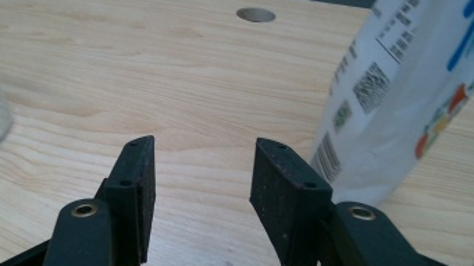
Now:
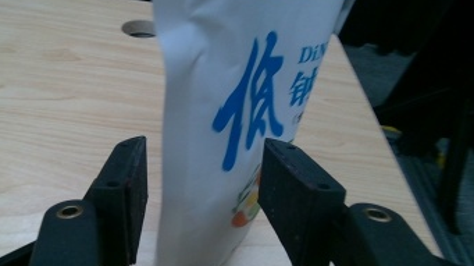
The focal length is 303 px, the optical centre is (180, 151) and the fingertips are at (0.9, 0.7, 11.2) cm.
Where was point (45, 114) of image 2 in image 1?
[178, 76]
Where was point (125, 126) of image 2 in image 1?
[252, 91]
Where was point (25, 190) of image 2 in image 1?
[171, 132]
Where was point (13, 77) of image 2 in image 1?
[147, 47]
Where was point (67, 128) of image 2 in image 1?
[200, 89]
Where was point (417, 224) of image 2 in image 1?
out of view
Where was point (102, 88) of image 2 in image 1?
[226, 60]
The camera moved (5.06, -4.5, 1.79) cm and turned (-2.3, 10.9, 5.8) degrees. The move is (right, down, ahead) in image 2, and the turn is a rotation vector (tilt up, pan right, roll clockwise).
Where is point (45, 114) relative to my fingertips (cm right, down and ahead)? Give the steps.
In image 1: (178, 76)
Lens distortion: small
Corrected for the turn = (178, 76) rotated by (2.3, -10.9, -5.8) degrees = (111, 65)
Parallax in x = 111 - 45 = 66 px
Pixels from centre = 111 - 180 = -69 px
Depth = (focal length × move right - pixels from centre × move ahead) / parallax = (303 × 5.06 - (-69) × 1.79) / 66 = (1533.18 - (-123.51)) / 66 = 1656.69 / 66 = 25.1 cm
Right of the camera = (x - centre x) × depth / focal length = (45 - 180) × 25.1 / 303 = -11.2 cm
Down from the camera = (y - centre y) × depth / focal length = (114 - 151) × 25.1 / 303 = -3.1 cm
Offset = (right, down, depth) - fingertips = (-11.2, -3.1, 25.1) - (0.9, 0.7, 11.2) = (-12.1, -3.8, 13.9) cm
Between the fingers? no
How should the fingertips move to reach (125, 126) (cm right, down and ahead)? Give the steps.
In image 1: (252, 91)
Lens distortion: small
Corrected for the turn = (252, 91) rotated by (2.3, -10.9, -5.8) degrees = (187, 76)
Parallax in x = 187 - 125 = 62 px
Pixels from centre = 187 - 180 = 7 px
Depth = (focal length × move right - pixels from centre × move ahead) / parallax = (303 × 5.06 - 7 × 1.79) / 62 = (1533.18 - 12.53) / 62 = 1520.65 / 62 = 24.5 cm
Right of the camera = (x - centre x) × depth / focal length = (125 - 180) × 24.5 / 303 = -4.4 cm
Down from the camera = (y - centre y) × depth / focal length = (126 - 151) × 24.5 / 303 = -2.0 cm
Offset = (right, down, depth) - fingertips = (-4.4, -2.0, 24.5) - (0.9, 0.7, 11.2) = (-5.3, -2.7, 13.3) cm
Between the fingers? no
